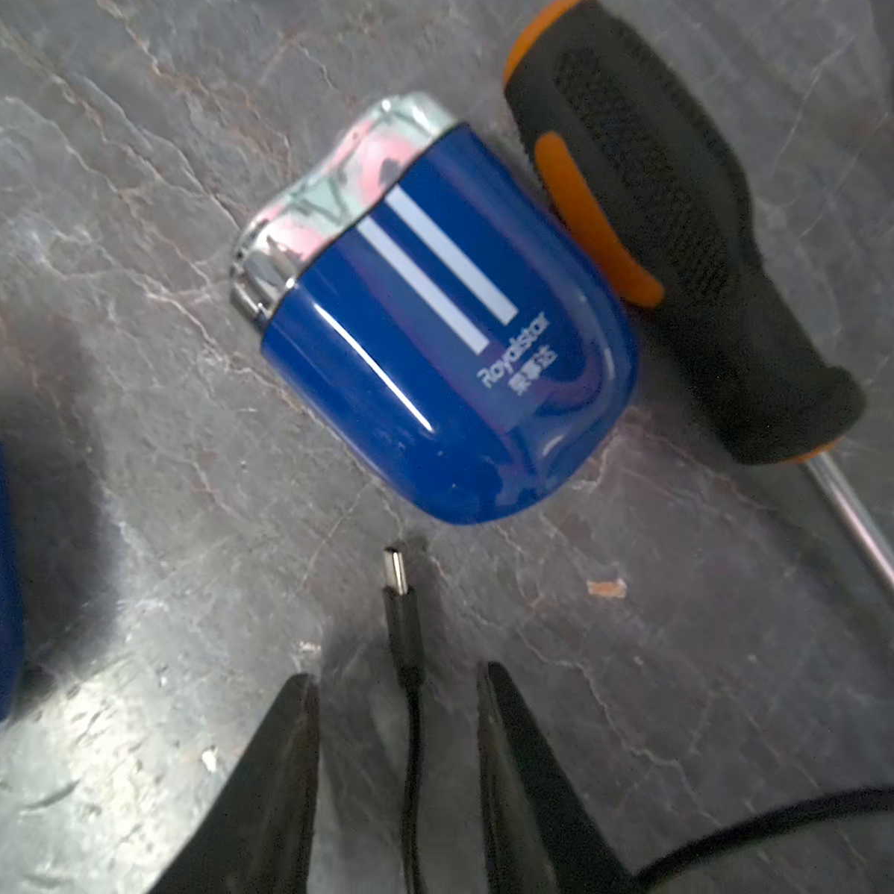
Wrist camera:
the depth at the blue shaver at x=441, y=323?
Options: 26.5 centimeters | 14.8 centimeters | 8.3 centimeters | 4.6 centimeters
8.3 centimeters
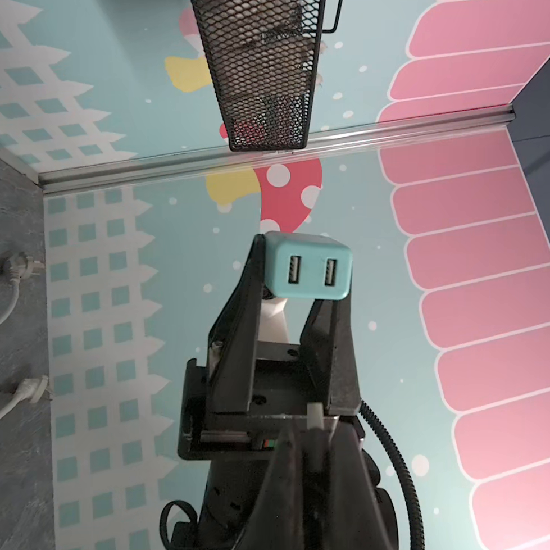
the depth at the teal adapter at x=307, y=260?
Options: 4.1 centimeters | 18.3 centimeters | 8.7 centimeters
18.3 centimeters
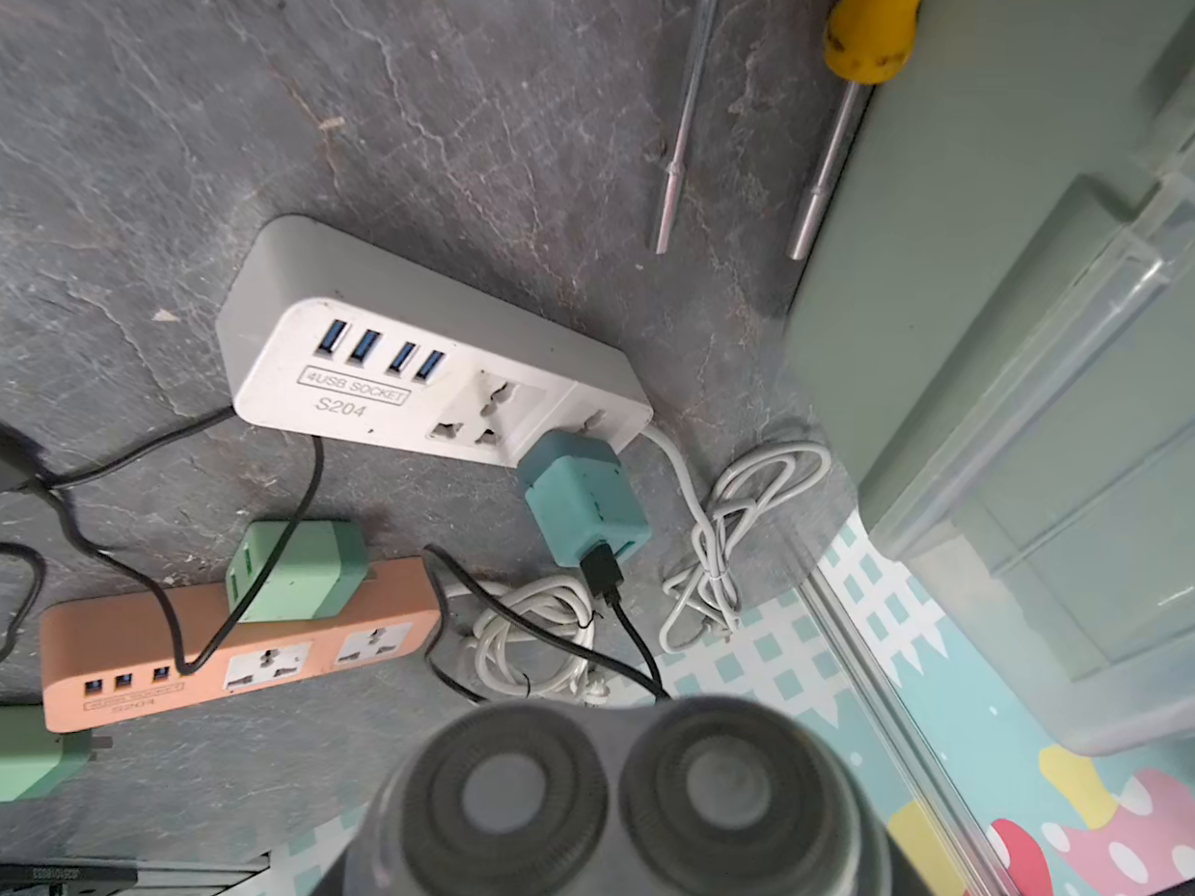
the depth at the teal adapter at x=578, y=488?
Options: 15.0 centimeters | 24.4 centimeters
24.4 centimeters
